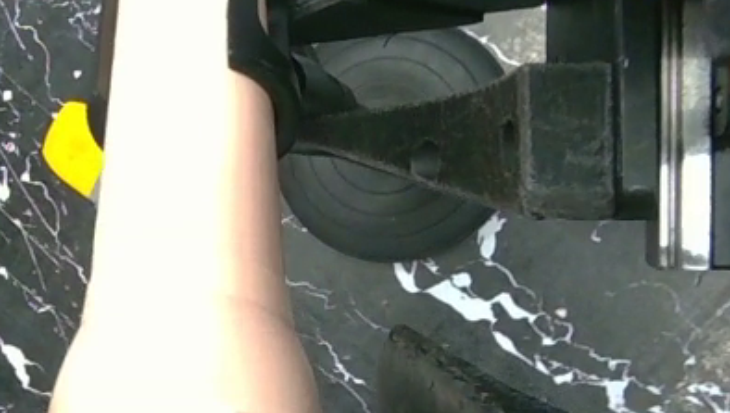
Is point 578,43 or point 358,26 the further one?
point 358,26

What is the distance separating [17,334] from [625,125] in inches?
15.79

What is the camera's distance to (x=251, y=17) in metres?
0.156

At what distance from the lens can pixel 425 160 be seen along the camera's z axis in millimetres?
159

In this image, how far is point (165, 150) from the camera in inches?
5.32

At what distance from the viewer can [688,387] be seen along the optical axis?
1.188ft

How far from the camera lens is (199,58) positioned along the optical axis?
147mm

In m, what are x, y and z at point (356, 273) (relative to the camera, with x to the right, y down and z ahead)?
(-0.005, 0.032, 0.391)

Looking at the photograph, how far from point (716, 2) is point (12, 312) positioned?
437mm

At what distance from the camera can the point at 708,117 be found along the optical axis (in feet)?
0.391

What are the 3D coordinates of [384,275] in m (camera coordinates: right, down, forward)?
(0.008, 0.032, 0.388)

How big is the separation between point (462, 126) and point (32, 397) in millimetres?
371

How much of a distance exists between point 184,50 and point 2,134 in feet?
1.101

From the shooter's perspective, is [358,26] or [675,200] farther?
[358,26]

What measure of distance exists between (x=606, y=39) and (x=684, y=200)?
25 millimetres

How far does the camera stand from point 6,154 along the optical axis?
0.434 m

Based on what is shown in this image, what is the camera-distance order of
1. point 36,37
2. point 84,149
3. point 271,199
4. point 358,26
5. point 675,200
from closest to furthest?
point 675,200
point 271,199
point 358,26
point 84,149
point 36,37

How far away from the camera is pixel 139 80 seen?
145 millimetres

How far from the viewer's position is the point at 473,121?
0.141m

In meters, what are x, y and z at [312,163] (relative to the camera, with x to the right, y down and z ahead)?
(-0.027, -0.021, 0.394)

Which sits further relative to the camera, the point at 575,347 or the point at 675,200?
the point at 575,347

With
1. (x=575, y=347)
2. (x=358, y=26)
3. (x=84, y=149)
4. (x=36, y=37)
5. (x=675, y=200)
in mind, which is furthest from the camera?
(x=36, y=37)

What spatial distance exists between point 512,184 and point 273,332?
0.138ft
